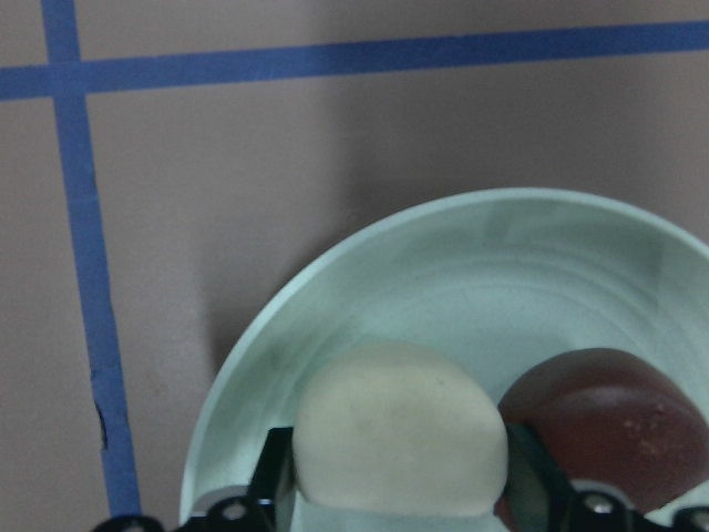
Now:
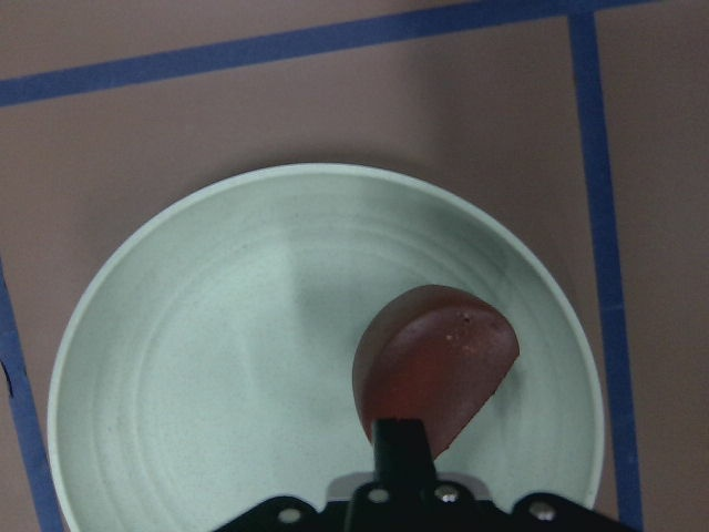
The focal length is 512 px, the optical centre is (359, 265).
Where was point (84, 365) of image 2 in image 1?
[227, 415]
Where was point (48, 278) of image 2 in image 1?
[166, 304]
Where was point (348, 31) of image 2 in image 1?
[546, 40]
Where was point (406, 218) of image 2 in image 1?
[608, 256]
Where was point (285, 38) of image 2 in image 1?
[476, 41]
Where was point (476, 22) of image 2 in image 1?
[684, 43]
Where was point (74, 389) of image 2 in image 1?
[213, 445]
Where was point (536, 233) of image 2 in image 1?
out of view
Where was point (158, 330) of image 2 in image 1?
[306, 373]
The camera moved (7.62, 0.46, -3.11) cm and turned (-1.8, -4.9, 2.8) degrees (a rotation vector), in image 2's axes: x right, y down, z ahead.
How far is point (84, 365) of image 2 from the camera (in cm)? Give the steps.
In image 1: (227, 415)
Lens distortion: small
With the camera's turn undone = (227, 415) rotated by (1.8, 4.9, -2.8) degrees = (281, 400)
Parallax in x = 281 - 84 = 197 px
Pixels from centre = 281 - 359 = -78 px
Depth = (focal length * move right - pixels from centre * move ahead) / parallax = (512 * 7.62 - (-78) * (-3.11)) / 197 = (3901.44 - 242.58) / 197 = 3658.86 / 197 = 18.6 cm
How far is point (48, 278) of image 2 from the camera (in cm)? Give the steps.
In image 1: (166, 304)
Lens distortion: small
With the camera's turn undone = (166, 304) rotated by (1.8, 4.9, -2.8) degrees = (217, 295)
Parallax in x = 217 - 48 = 169 px
Pixels from centre = 217 - 359 = -142 px
Depth = (focal length * move right - pixels from centre * move ahead) / parallax = (512 * 7.62 - (-142) * (-3.11)) / 169 = (3901.44 - 441.62) / 169 = 3459.82 / 169 = 20.5 cm
